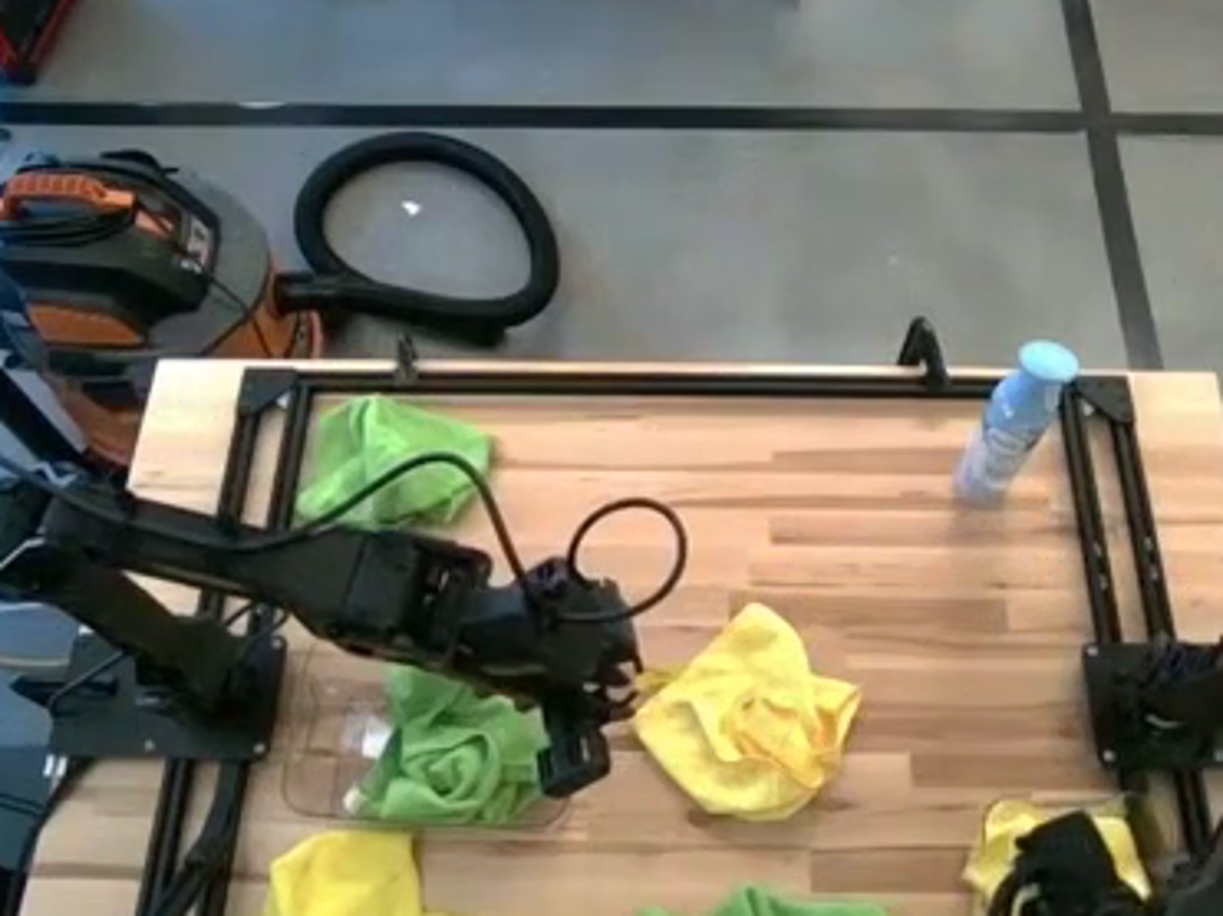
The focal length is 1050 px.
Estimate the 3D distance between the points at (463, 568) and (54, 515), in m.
0.245
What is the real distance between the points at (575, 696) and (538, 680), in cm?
3.6
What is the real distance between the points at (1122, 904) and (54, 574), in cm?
71.7
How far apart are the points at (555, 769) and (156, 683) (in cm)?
39.2
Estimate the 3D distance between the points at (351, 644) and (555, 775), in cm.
17.5
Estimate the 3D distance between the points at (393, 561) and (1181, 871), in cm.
58.1
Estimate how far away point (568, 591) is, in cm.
65.5
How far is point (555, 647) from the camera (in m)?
0.640
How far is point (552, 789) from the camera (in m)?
0.730
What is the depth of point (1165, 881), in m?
0.736
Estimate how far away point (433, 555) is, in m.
0.676
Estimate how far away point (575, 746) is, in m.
0.726
